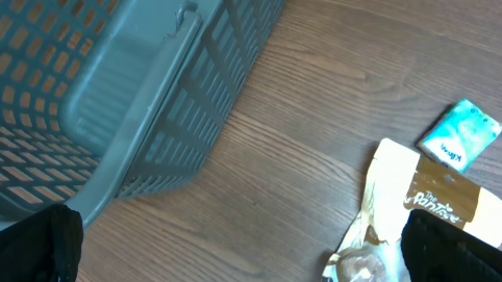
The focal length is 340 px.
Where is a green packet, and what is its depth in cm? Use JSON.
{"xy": [465, 131], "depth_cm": 37.8}
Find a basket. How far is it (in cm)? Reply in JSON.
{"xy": [88, 21], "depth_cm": 46.8}
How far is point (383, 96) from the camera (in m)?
0.44
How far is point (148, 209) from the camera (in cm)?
45.1
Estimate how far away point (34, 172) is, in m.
0.30
